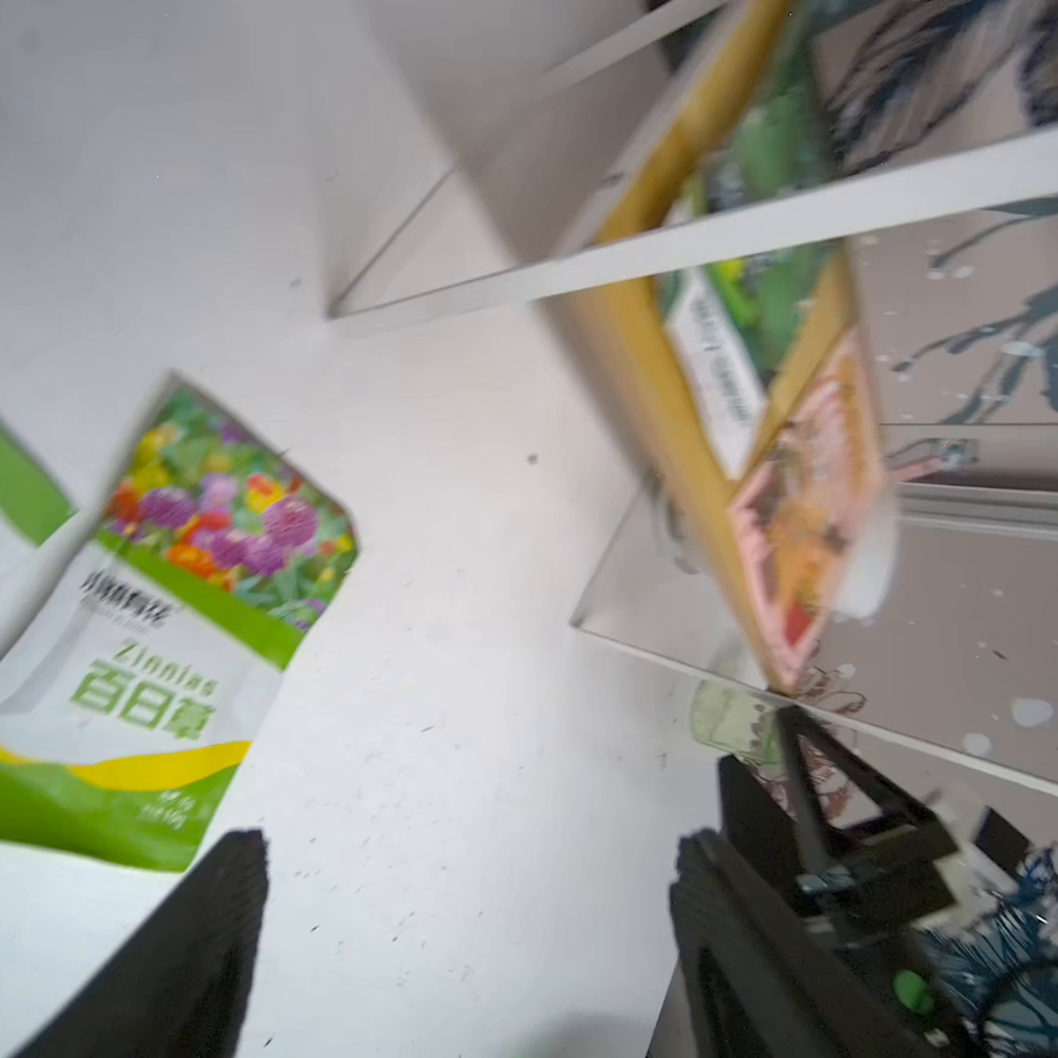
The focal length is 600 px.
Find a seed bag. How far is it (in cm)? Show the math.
Pixel: (90, 751)
Endpoints: (42, 606), (250, 745)
Span in pixels = sqrt((250 - 42)^2 + (745 - 606)^2) = 250 px
Physical span: about 11.2 cm
Distance = focal length * physical span / span in pixels = 600 * 11.2 / 250 = 26.9 cm
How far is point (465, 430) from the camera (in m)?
0.373
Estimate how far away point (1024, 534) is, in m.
0.725
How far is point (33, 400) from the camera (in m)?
0.229
